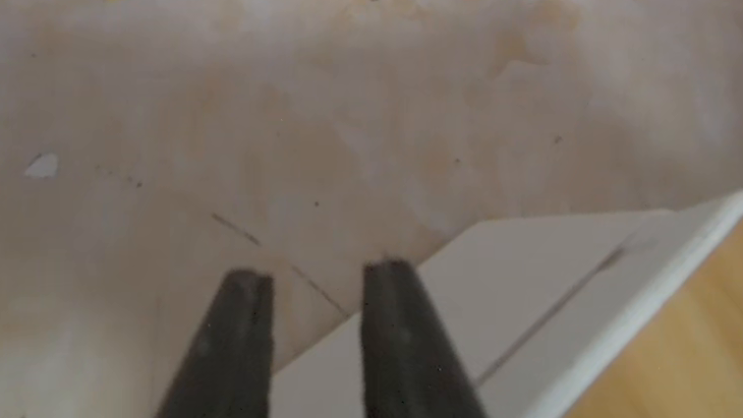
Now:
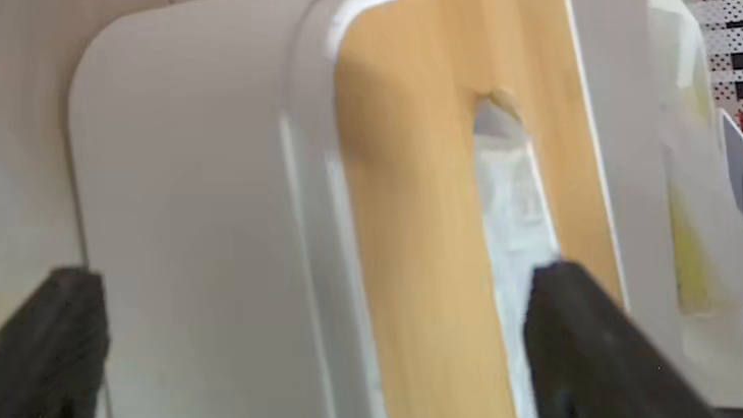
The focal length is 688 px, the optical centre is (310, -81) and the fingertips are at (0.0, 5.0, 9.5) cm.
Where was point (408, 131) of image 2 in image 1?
out of view
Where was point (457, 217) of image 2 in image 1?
out of view
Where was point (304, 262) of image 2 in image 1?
out of view
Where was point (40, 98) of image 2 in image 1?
[159, 398]
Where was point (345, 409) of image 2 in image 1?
out of view
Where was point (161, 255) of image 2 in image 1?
out of view
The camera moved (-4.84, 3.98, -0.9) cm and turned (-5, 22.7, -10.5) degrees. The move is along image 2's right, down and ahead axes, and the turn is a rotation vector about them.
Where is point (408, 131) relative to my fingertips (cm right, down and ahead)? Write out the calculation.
In image 1: out of view, so can't triangulate
Depth by eye ≈ 11.6 cm
Right of the camera ≈ 1.7 cm
Down from the camera ≈ 3.4 cm
Offset = (right, down, depth) - fingertips = (1.7, 3.4, 11.6) - (0.0, 5.0, 9.5) = (1.7, -1.6, 2.1) cm
Between the fingers? no
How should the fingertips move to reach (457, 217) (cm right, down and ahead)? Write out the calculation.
In image 1: out of view, so can't triangulate
Depth by eye ≈ 12.4 cm
Right of the camera ≈ 2.7 cm
Down from the camera ≈ 5.0 cm
Offset = (right, down, depth) - fingertips = (2.7, 5.0, 12.4) - (0.0, 5.0, 9.5) = (2.7, 0.0, 2.9) cm
Between the fingers? no
